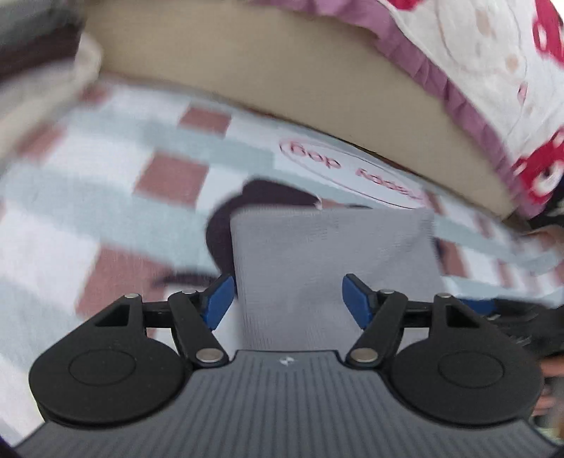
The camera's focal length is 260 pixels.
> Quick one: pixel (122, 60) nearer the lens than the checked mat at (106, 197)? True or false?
False
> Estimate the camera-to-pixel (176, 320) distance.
3.1 in
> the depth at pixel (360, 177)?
16.9 in
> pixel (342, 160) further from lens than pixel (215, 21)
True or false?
True
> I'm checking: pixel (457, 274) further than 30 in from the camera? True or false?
False
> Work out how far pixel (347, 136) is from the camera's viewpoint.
18.5 in
